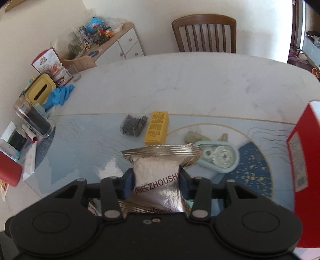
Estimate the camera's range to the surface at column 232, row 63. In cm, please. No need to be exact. approx. 38 cm
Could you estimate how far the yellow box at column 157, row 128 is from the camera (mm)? approx. 282 mm
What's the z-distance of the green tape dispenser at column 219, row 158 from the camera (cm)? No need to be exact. approx. 23 cm
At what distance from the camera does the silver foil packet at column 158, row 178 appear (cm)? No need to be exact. approx. 13 cm
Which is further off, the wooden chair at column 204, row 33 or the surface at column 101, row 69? the wooden chair at column 204, row 33
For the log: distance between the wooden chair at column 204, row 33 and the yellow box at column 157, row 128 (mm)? approx. 994 mm
